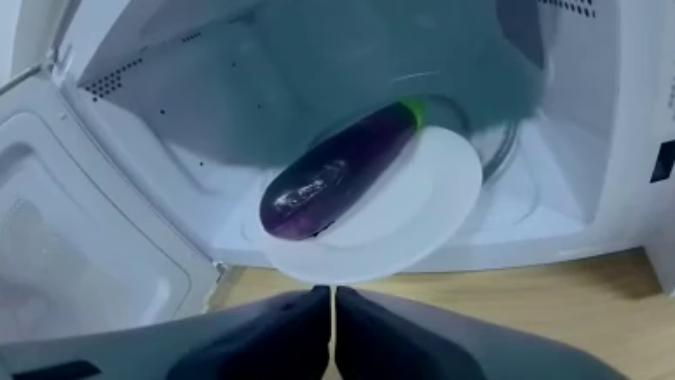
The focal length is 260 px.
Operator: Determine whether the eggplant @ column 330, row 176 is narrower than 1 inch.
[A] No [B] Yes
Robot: A
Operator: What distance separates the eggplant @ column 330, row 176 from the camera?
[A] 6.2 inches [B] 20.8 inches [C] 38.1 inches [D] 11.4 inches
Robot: A
